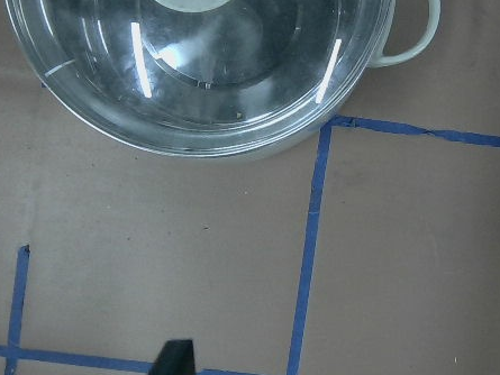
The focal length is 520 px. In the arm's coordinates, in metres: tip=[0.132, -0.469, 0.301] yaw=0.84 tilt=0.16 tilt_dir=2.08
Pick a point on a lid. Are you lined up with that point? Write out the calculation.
Lid: at (202, 24)
Where the gripper would land: (308, 239)
Gap right in the picture ~ -0.082 m
Gap up in the picture ~ 0.179 m
Picture right, in the arm's axes = (cos(yaw), sin(yaw)) = (cos(0.84), sin(0.84)) = (0.667, 0.745)
Picture up, in the arm's axes = (-sin(yaw), cos(yaw)) = (-0.745, 0.667)
Move = gap right * picture right + gap up * picture up = -0.082 * (0.667, 0.745) + 0.179 * (-0.745, 0.667) = (-0.188, 0.058) m
Goal = tip + move = (0.132, -0.469) + (-0.188, 0.058) = (-0.056, -0.411) m
Distance to move = sqrt((-0.188)**2 + 0.058**2) = 0.197 m
Lined up (within 0.02 m)? 0.197 >= 0.02, so no
